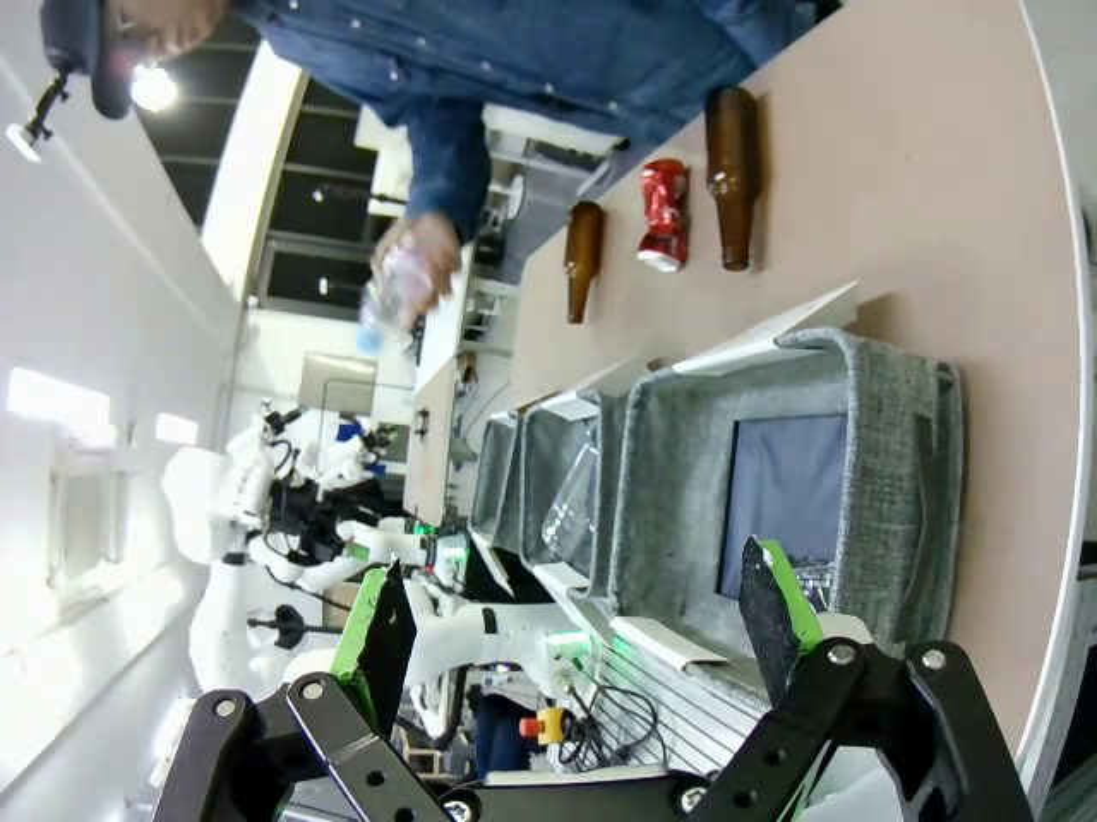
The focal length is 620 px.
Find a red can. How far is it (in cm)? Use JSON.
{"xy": [660, 211], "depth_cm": 68.8}
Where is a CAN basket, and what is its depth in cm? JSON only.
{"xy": [881, 446], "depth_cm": 29.7}
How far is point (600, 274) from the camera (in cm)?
92.2
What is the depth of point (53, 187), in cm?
167.5
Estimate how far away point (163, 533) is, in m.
3.436
